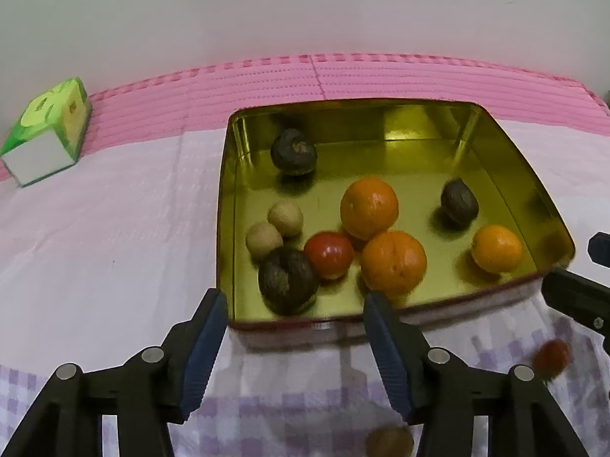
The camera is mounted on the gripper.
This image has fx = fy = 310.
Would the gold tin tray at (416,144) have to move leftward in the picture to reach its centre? yes
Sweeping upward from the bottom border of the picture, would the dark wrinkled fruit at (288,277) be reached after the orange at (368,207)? no
